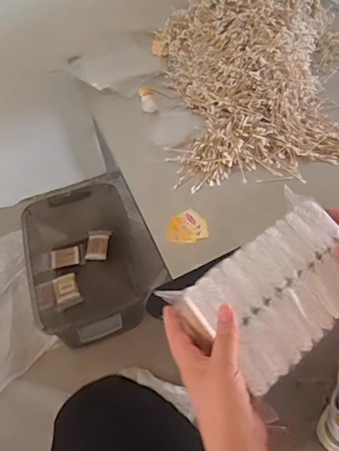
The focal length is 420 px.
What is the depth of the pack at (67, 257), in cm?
118.2
